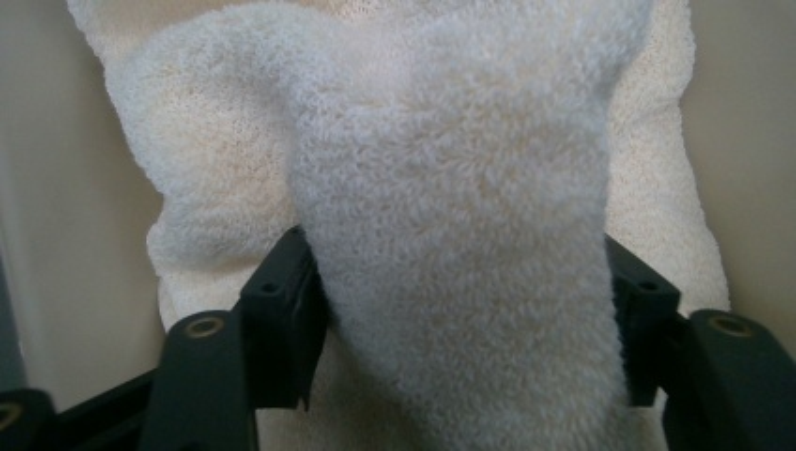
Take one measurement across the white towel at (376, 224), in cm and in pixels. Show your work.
Actual span ≈ 14.5 cm
Edges: (156, 224), (703, 224)
Apparent span = 703 - 156 = 547 px
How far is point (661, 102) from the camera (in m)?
0.111
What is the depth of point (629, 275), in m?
0.078
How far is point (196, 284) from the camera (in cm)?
10.8
